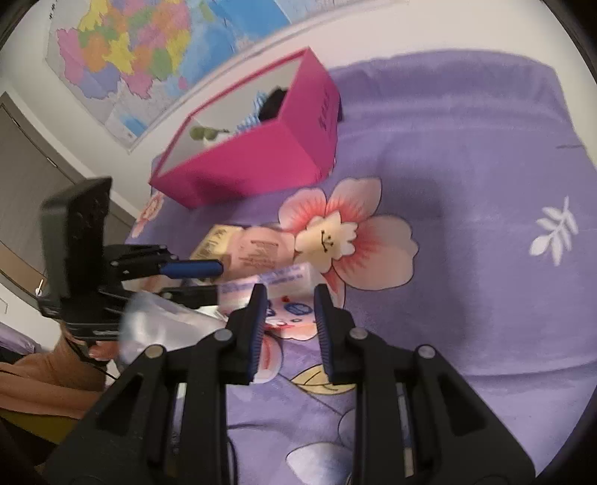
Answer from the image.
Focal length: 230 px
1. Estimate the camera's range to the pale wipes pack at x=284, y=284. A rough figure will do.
136 mm
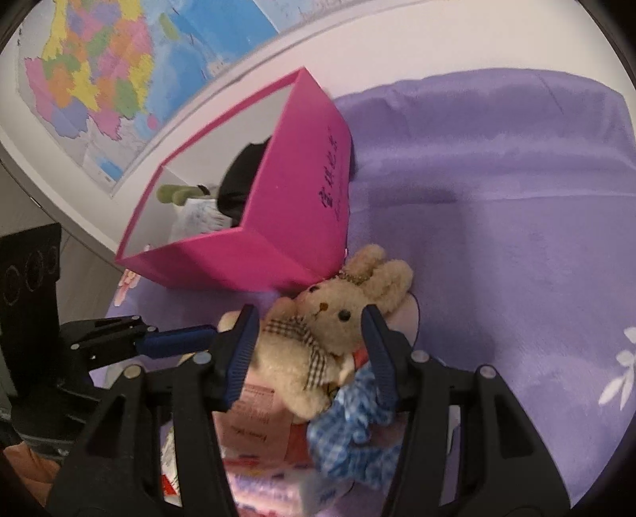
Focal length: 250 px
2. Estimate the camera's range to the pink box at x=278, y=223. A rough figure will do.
127 mm
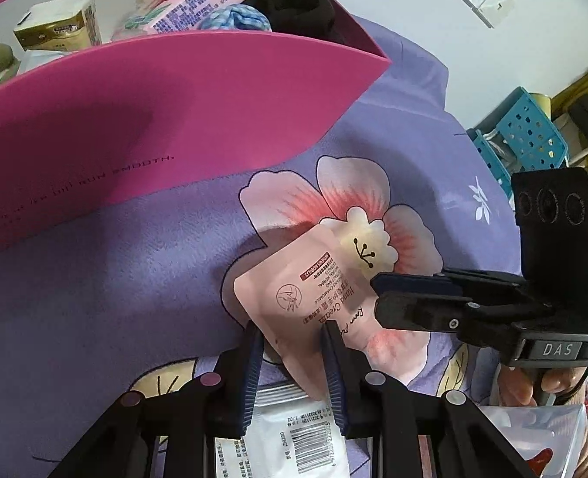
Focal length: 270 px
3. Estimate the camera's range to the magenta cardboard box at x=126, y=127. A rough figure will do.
76 mm
